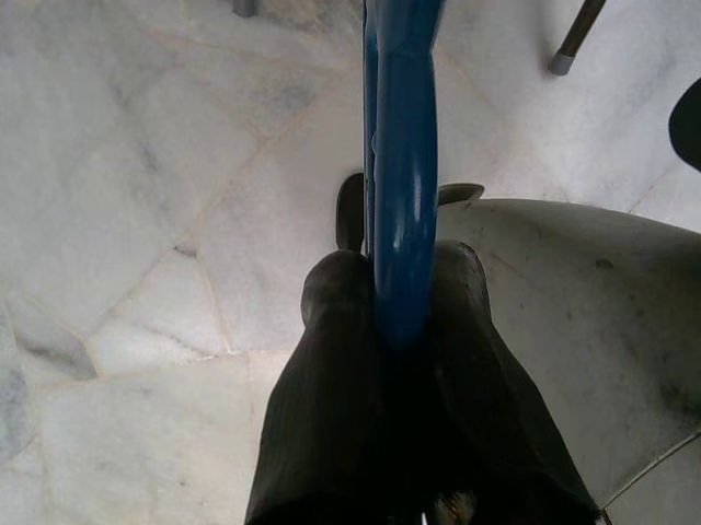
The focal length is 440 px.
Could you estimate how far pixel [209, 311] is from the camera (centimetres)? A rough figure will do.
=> approx. 59cm
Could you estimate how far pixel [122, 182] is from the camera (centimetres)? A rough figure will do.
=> approx. 56cm
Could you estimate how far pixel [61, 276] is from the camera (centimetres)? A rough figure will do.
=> approx. 59cm
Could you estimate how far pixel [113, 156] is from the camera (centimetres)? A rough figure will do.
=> approx. 56cm
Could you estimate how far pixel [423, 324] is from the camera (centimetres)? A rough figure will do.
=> approx. 7cm
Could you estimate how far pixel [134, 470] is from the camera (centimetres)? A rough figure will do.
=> approx. 66cm
